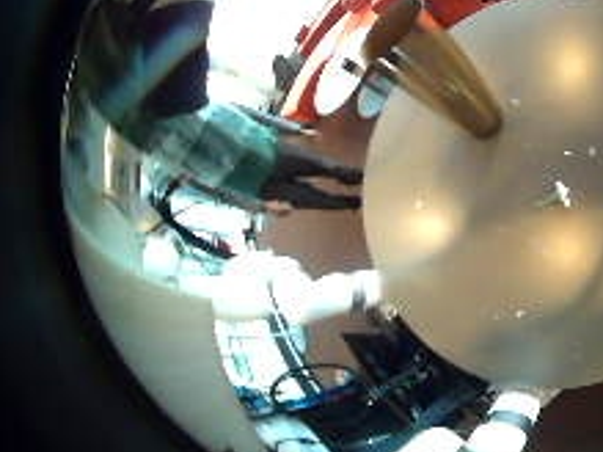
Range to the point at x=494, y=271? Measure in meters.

0.259m

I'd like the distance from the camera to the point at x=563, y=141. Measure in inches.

4.5in

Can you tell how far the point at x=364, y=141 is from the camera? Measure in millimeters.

1850mm

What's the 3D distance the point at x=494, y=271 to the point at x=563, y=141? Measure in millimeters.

259mm

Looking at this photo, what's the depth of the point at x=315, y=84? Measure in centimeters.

233.9cm

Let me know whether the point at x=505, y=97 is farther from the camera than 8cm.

yes

